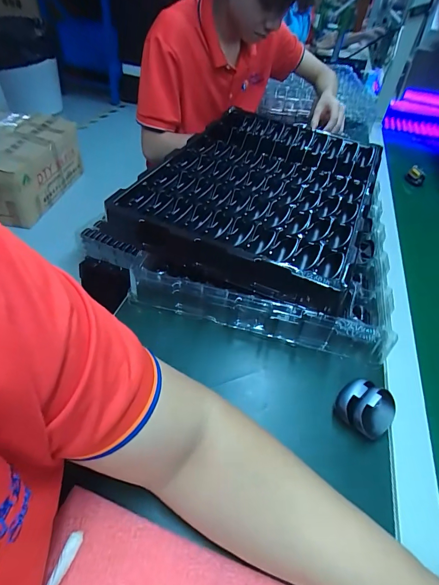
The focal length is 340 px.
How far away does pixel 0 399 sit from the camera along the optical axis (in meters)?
0.156

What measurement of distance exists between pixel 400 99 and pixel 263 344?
1.052 meters

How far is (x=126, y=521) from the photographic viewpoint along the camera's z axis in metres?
0.280

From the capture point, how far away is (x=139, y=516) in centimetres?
28.5

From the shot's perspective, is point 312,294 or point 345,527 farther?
point 312,294

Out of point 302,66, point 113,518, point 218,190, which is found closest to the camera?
point 113,518

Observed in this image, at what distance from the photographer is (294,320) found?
0.414 m

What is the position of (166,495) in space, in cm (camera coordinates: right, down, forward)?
(-4.4, 16.6, 28.0)

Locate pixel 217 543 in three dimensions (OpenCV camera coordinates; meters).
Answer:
(-0.001, 0.200, 0.273)

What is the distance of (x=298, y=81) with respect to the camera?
3.476 feet

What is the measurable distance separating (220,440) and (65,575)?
0.149 meters

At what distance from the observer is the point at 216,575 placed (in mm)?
260

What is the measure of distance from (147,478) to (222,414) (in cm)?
7.8

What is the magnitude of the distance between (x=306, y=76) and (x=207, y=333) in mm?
1007

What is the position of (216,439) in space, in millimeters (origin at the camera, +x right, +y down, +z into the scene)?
(-2, 115, 267)

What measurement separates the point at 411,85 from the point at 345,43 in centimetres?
112.6

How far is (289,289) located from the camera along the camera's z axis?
1.365 feet

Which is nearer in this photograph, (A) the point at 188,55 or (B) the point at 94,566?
(B) the point at 94,566

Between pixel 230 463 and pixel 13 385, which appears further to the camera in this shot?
pixel 230 463

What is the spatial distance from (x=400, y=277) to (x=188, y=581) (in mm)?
447

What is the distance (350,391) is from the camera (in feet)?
1.195

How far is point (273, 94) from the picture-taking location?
102.6 cm

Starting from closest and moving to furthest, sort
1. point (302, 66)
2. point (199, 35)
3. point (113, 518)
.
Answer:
point (113, 518) → point (199, 35) → point (302, 66)
